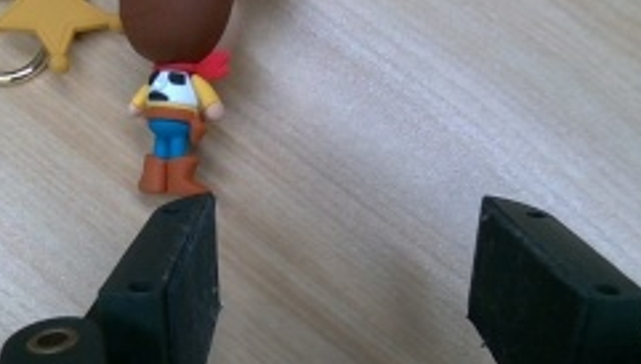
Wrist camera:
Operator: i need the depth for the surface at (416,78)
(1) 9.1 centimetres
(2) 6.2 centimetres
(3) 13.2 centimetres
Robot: 3
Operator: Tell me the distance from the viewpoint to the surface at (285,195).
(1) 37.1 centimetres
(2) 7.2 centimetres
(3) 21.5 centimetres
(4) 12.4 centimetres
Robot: 4
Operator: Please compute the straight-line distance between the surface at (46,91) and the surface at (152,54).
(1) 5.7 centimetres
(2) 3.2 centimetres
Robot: 2
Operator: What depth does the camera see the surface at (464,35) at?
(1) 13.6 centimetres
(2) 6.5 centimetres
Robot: 1
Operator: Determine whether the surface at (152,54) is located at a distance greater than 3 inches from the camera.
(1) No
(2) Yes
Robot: 2
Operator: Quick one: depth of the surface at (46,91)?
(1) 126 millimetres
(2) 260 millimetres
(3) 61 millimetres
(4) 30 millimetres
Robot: 1
